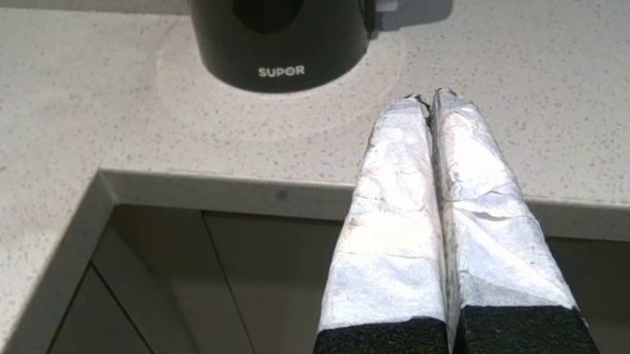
> Determine whether the surface at (70, 104) is located at a distance greater than 27 cm from the camera. Return a boolean.
true
> Where along the depth axis is the surface at (191, 149), counting from the camera?
42.2 cm
> How far away from the viewer does the surface at (623, 202) sit?
37.3 cm
> Distance from camera: which is greater, the surface at (562, 200) or the surface at (218, 295)?
the surface at (218, 295)
> I'm wondering how far the surface at (623, 202) is from the surface at (128, 195).
33.3 cm
